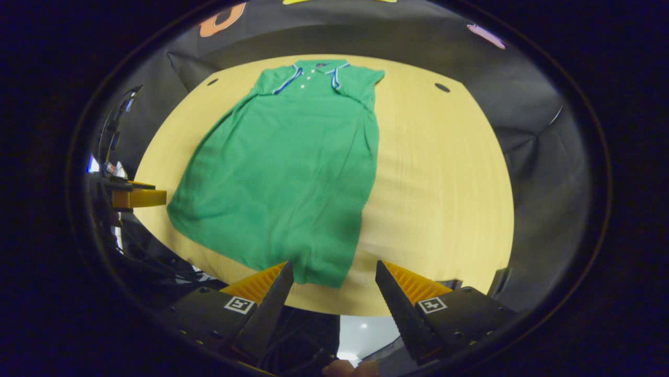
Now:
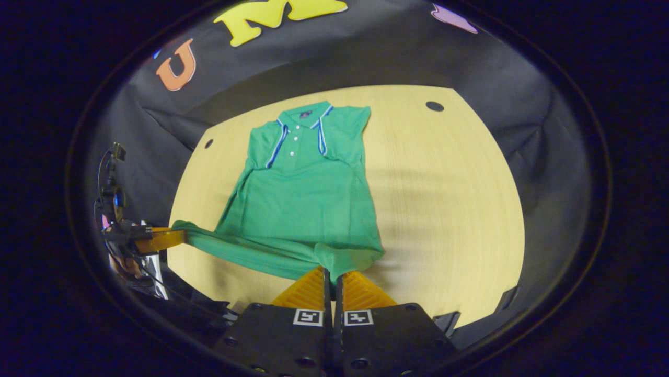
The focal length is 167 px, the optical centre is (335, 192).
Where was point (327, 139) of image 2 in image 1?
[340, 80]
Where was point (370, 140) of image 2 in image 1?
[381, 91]
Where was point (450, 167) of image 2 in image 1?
[451, 129]
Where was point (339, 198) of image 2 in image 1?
[345, 123]
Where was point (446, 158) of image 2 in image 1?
[448, 122]
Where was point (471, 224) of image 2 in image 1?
[469, 178]
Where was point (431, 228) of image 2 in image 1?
[433, 168]
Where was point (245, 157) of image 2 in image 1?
[251, 87]
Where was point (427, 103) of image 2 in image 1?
[436, 84]
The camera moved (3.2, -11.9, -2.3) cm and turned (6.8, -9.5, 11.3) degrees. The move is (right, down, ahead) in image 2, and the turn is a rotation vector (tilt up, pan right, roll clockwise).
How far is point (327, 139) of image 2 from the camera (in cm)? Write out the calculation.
Same point in image 1: (340, 80)
Lens distortion: too large to triangulate
Depth by eye ≈ 37.0 cm
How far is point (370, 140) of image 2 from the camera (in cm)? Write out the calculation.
Same point in image 1: (381, 91)
Lens distortion: too large to triangulate
Depth by eye ≈ 35.0 cm
